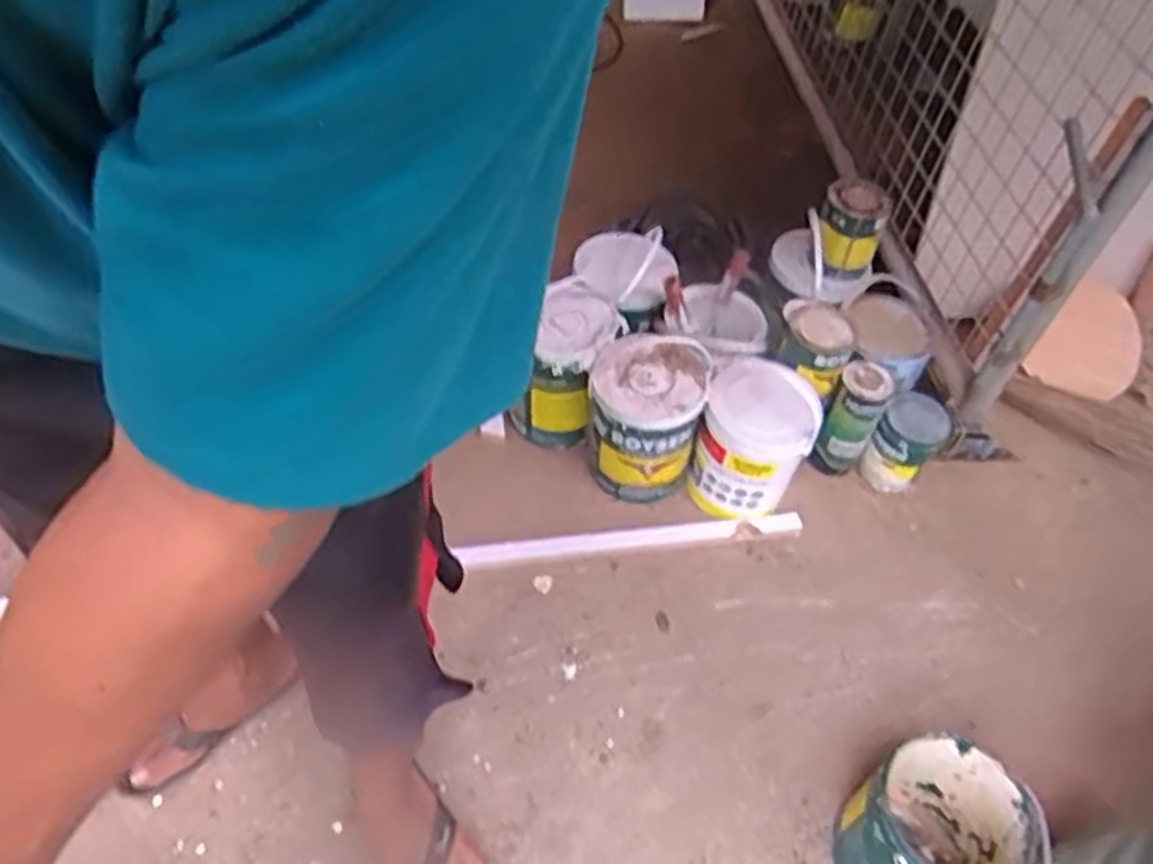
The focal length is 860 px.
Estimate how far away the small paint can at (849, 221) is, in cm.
143.9
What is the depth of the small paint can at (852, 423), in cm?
141.3
